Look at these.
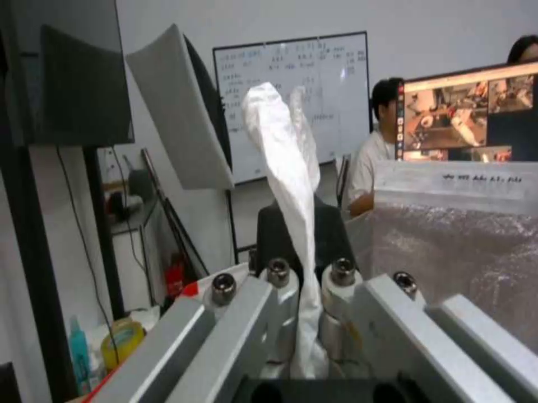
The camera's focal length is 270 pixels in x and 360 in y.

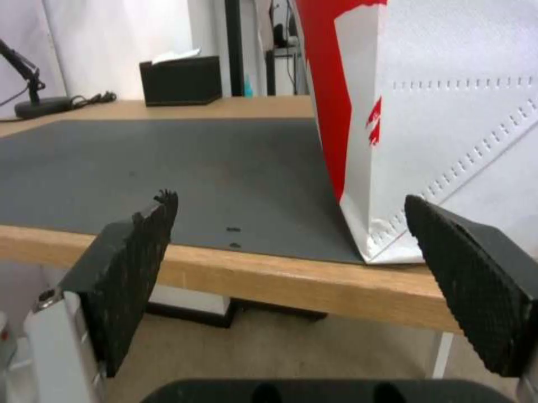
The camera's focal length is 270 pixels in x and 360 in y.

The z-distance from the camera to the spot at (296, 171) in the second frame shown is 0.38 m.
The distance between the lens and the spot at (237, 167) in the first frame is 2.62 m.
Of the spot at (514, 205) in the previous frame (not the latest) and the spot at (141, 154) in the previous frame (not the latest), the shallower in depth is the spot at (514, 205) in the previous frame (not the latest).
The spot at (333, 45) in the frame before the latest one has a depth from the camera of 2.74 m.
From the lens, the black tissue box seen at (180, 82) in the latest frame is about 0.78 m away.
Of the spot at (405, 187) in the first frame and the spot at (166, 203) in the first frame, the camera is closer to the spot at (405, 187) in the first frame.
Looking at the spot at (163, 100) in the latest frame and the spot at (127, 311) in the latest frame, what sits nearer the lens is the spot at (127, 311) in the latest frame.
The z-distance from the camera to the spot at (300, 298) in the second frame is 0.24 m.
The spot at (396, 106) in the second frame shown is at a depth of 0.19 m.
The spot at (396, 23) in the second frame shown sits 0.18 m from the camera.
